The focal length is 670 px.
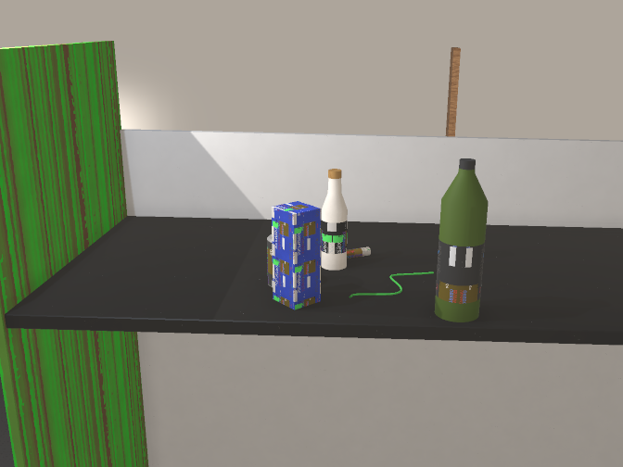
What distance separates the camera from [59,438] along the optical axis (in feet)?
5.208

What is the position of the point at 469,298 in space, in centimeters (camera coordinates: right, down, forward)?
(30.4, 12.6, 127.2)

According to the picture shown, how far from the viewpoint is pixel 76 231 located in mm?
1648

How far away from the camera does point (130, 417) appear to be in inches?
81.12

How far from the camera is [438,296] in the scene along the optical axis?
1302 mm

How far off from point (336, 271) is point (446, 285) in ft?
1.127

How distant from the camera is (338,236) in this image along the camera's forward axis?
1.536m

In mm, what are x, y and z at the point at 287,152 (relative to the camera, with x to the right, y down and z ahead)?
(-66, -228, 1895)

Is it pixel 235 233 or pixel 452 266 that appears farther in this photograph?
pixel 235 233

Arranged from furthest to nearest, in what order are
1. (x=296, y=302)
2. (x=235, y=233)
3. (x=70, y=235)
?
(x=235, y=233)
(x=70, y=235)
(x=296, y=302)

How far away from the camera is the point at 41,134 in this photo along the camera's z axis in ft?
4.796

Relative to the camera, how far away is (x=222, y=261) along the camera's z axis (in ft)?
5.302

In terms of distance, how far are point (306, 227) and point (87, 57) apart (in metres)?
0.780

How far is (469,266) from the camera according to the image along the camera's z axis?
1.251 m

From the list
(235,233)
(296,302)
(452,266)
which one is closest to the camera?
(452,266)

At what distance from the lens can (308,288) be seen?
4.441ft

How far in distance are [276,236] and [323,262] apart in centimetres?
25.4

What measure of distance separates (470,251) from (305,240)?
320 mm

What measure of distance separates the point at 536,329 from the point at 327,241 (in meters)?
0.512

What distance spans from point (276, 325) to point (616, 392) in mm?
1297

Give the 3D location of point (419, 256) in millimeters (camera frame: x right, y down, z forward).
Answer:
(268, 56, 1652)
